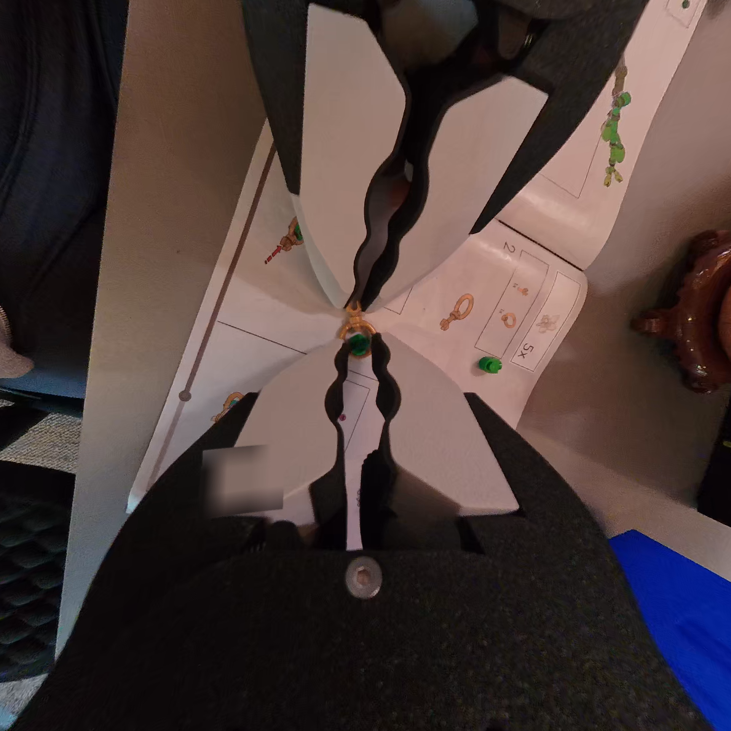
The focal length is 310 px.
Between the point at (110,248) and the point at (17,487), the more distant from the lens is the point at (17,487).
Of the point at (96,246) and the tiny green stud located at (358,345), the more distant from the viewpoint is the point at (96,246).
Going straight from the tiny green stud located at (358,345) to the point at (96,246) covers 21 centimetres.
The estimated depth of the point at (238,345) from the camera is 14 centimetres.
